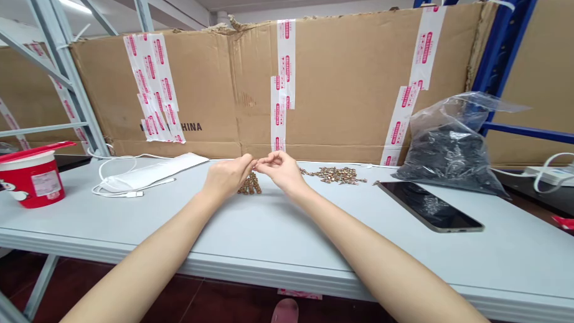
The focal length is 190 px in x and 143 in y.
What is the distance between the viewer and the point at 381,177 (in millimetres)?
505

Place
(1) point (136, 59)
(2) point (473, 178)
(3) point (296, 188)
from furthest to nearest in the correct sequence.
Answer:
(1) point (136, 59), (2) point (473, 178), (3) point (296, 188)

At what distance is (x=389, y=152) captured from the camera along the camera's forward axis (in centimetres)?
58.4

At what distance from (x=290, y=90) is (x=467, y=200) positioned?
0.486 metres

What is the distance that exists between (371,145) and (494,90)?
309mm

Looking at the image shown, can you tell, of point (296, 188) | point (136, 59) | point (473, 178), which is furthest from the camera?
point (136, 59)

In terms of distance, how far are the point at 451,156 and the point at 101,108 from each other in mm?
1007

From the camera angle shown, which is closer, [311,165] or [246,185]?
[246,185]

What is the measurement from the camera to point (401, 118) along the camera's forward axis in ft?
1.715

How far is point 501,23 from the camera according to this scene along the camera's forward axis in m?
0.377

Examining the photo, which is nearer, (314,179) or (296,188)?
(296,188)

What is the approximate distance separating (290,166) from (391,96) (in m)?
0.387

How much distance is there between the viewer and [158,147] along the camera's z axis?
65.5 centimetres

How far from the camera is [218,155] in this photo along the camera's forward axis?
0.639 m

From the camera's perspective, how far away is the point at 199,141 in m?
0.621

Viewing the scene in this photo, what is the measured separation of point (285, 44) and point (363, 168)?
472 millimetres

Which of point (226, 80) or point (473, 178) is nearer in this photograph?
point (473, 178)

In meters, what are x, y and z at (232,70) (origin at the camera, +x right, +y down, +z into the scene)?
(-0.151, -0.335, 0.490)

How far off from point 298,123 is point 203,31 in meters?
0.410

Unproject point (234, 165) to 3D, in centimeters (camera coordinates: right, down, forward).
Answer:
(-8.9, 0.8, 32.5)

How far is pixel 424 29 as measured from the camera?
40.7 centimetres

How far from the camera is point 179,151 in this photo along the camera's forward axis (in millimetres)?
646

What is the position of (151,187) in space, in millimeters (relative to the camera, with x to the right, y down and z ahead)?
(-317, 80, 445)
